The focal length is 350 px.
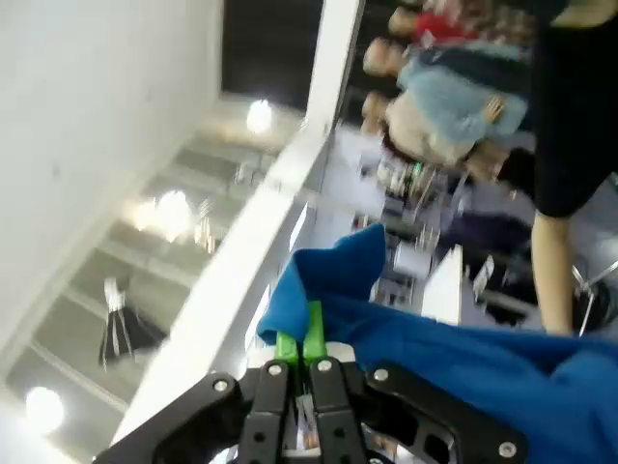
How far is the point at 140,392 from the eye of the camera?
11.207 feet

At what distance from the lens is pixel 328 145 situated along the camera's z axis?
25.548 feet

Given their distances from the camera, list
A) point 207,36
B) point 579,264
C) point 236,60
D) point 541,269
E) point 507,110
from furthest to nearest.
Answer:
point 236,60
point 207,36
point 579,264
point 507,110
point 541,269

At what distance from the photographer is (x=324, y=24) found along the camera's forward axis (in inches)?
217.72

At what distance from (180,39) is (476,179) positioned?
5224 mm

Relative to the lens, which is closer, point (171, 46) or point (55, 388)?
point (55, 388)

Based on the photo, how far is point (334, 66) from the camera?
6198 millimetres

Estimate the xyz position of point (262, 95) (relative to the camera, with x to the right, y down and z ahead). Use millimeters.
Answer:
(-1004, -3180, 7138)

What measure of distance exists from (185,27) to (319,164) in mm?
3900

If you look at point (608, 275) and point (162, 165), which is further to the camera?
point (162, 165)

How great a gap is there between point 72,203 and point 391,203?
20.620 feet

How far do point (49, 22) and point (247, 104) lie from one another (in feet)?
16.841

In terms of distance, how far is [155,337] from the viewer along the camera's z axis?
1.603 meters

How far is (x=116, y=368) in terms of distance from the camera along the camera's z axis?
357.6 centimetres

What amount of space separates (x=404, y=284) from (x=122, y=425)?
5.554 m

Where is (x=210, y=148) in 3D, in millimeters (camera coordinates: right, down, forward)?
(-1866, -1782, 6389)

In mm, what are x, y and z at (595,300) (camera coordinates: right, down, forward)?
(1533, 313, 1396)

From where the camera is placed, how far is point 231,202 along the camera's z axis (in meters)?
5.668

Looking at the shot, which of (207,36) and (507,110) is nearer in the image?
(507,110)

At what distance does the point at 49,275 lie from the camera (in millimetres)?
3876

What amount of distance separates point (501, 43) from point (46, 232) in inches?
197.70

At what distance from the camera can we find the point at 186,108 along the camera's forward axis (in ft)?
19.981

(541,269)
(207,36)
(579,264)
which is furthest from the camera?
(207,36)
